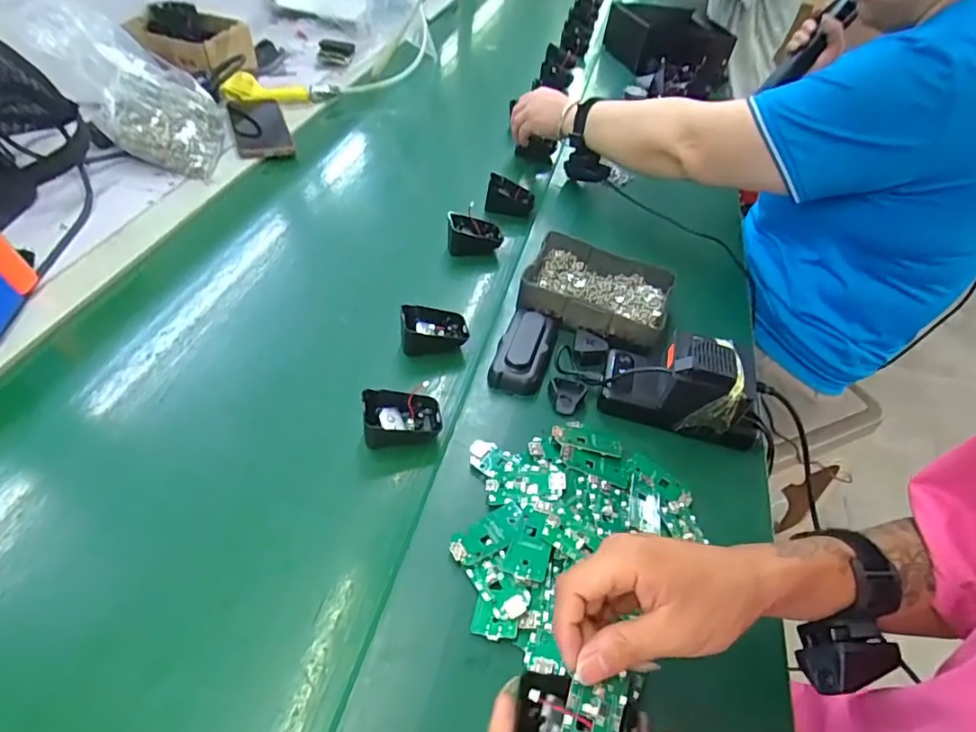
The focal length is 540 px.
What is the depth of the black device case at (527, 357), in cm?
55.5
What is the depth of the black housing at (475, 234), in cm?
67.8
